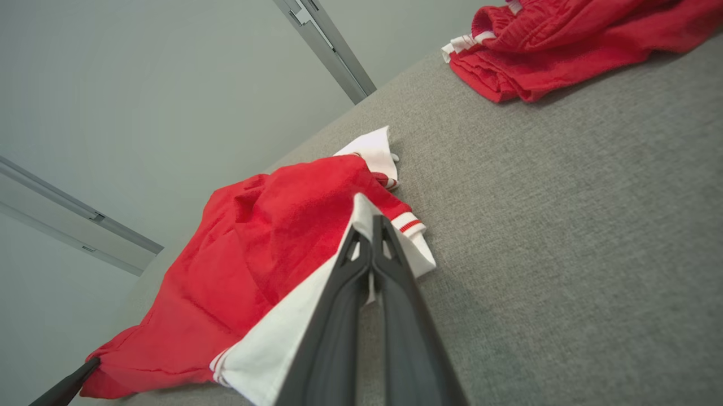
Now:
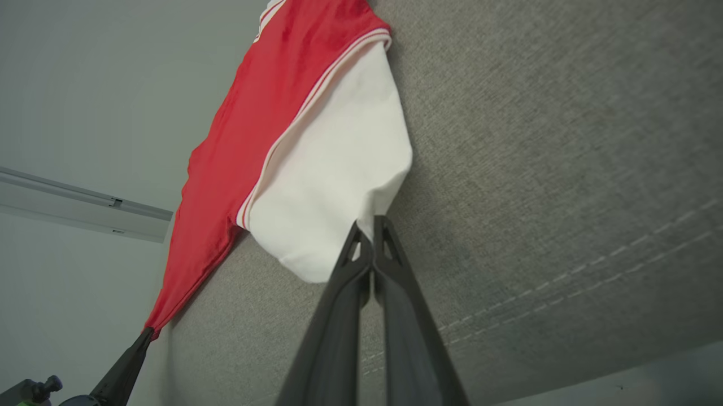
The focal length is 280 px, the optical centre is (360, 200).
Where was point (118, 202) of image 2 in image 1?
[100, 217]
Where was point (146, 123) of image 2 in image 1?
[160, 155]
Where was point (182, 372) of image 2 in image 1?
out of view
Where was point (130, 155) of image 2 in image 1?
[132, 179]
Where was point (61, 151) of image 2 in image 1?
[65, 156]
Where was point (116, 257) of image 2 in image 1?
[73, 275]
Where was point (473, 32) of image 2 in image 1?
[558, 340]
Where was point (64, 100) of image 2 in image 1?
[89, 113]
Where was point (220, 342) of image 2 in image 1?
out of view
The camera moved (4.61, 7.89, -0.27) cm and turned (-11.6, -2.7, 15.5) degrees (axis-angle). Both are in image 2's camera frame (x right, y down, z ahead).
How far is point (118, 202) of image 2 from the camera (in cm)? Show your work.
Same point in image 1: (100, 217)
Lens distortion: too large to triangulate
Estimated depth ≈ 86.8 cm
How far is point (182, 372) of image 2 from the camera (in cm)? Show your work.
Same point in image 1: out of view, so can't triangulate
Estimated depth ≈ 27.8 cm
